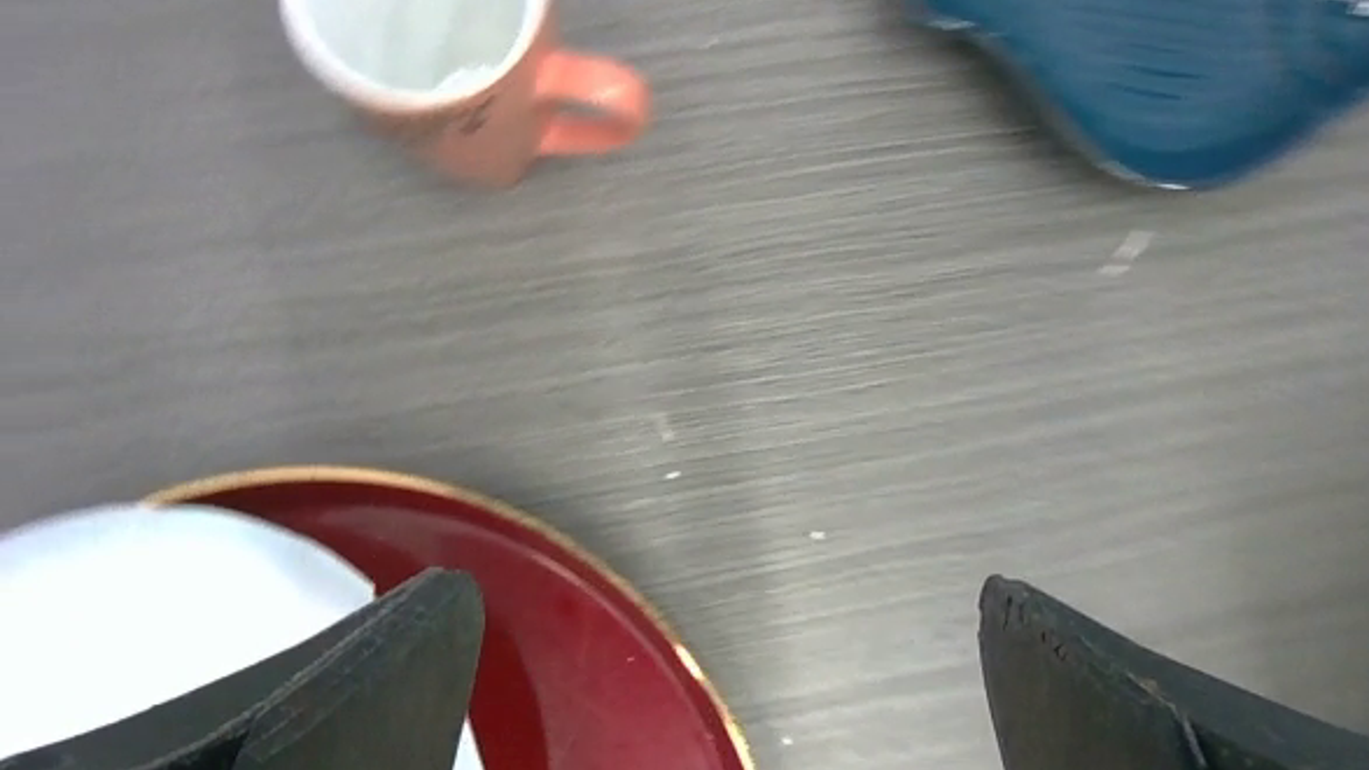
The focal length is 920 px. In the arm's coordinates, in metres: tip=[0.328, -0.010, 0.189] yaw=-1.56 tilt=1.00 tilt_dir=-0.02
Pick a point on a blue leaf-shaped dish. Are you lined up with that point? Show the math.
Blue leaf-shaped dish: at (1183, 47)
Where the gripper would land, going straight down: (710, 598)
Error right in the picture ~ 0.176 m
Error up in the picture ~ 0.202 m
Picture right, in the arm's axes = (cos(yaw), sin(yaw)) = (cos(-1.56), sin(-1.56)) = (0.011, -1.000)
Picture up, in the arm's axes = (-sin(yaw), cos(yaw)) = (1.000, 0.011)
Move = error right * picture right + error up * picture up = 0.176 * (0.011, -1.000) + 0.202 * (1.000, 0.011) = (0.204, -0.174) m
New position = tip + move = (0.328, -0.010) + (0.204, -0.174) = (0.532, -0.184) m
Distance to move = sqrt(0.204**2 + (-0.174)**2) = 0.268 m
Lined up (within 0.02 m)? 0.268 >= 0.02, so no
